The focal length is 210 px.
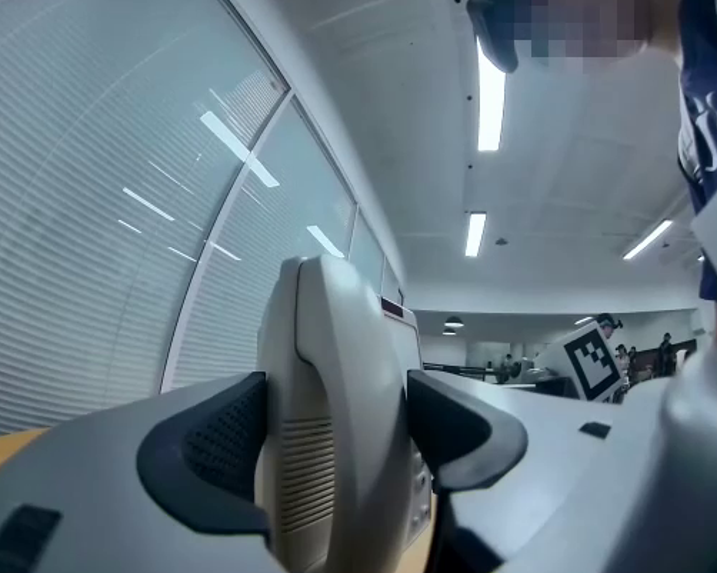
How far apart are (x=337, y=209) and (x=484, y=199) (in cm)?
269.2

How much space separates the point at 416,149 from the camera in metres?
2.323

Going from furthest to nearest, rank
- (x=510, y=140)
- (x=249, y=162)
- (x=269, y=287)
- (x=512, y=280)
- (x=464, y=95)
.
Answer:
1. (x=512, y=280)
2. (x=510, y=140)
3. (x=464, y=95)
4. (x=269, y=287)
5. (x=249, y=162)

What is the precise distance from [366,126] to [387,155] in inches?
20.39

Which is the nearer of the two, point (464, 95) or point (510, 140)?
point (464, 95)

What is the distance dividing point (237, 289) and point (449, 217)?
11.194 ft

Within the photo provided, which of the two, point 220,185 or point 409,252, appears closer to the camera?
point 220,185

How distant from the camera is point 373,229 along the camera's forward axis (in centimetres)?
229.6

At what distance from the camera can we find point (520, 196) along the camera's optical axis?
279.8cm

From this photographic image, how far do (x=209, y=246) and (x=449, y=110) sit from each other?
8.614ft

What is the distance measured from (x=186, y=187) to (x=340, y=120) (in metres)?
1.452

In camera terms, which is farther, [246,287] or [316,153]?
[316,153]

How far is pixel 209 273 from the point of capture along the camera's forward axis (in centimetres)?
63.5

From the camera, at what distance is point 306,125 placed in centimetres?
107.0

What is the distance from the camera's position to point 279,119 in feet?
2.816

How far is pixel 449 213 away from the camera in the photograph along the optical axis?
10.584 feet

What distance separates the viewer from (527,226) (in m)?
3.312

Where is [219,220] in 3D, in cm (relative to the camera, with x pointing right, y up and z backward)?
(-49.1, 23.0, -65.0)

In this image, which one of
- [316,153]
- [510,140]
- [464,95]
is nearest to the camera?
[316,153]

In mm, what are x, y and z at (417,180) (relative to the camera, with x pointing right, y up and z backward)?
(839, 1442, -2748)

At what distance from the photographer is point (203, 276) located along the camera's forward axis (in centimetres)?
61.5

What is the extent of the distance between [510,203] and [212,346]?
4.040 metres

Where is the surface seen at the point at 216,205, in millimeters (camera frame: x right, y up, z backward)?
(-498, 286, -634)
